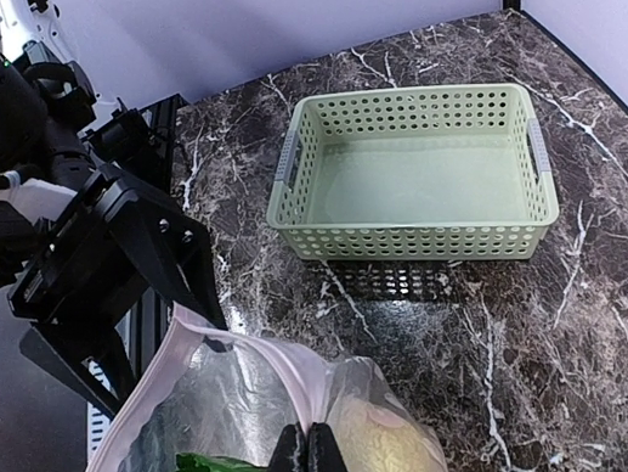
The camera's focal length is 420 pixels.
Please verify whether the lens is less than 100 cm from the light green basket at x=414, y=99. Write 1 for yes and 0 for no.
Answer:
1
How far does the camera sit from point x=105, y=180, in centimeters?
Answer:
Its depth is about 18.0 cm.
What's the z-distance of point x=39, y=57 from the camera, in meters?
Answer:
Estimated at 0.246 m.
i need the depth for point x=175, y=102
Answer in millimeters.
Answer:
About 769 mm.
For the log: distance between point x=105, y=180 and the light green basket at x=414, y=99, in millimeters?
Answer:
roughly 416 mm
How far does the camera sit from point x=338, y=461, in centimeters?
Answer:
The camera is 7.5 cm from point x=338, y=461.
